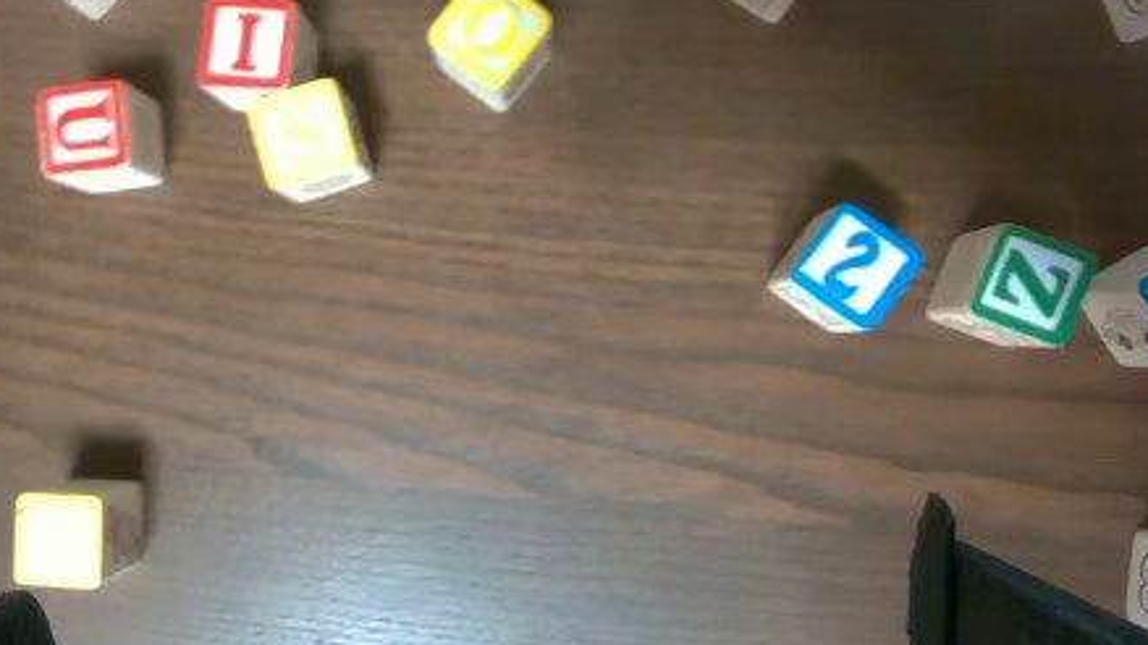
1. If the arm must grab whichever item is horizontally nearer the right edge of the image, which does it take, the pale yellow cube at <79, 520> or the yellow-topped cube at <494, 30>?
The yellow-topped cube.
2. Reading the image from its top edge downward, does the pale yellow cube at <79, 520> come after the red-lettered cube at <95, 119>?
Yes.
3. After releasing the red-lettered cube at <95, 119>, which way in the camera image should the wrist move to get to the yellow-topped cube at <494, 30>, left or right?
Right.
